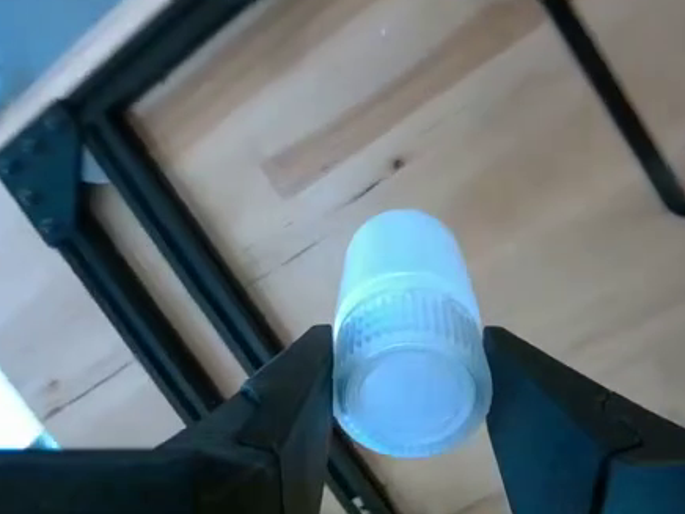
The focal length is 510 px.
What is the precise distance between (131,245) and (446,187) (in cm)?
19.0

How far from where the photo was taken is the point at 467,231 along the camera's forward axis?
0.27m

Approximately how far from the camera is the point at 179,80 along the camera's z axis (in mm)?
288

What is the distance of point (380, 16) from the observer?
259mm

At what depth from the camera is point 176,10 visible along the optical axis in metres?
0.27

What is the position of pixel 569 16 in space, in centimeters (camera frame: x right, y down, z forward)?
(11.0, -11.6, 24.1)

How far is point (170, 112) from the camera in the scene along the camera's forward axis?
293 mm

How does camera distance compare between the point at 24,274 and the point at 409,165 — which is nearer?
the point at 409,165

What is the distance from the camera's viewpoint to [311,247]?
29.2 cm

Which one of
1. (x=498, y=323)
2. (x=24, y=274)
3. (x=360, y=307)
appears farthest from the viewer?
(x=24, y=274)

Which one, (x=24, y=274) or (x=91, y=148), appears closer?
(x=91, y=148)

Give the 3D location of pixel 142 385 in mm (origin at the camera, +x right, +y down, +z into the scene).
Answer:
(-131, 84, 338)

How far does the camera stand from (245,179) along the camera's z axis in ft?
0.96

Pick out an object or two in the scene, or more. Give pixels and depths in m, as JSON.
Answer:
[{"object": "small white-capped bottle", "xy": [406, 330], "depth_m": 0.091}]

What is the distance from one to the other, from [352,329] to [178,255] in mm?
216

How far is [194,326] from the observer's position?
316 mm

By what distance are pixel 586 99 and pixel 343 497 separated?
261 millimetres

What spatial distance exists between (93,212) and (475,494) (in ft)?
0.94
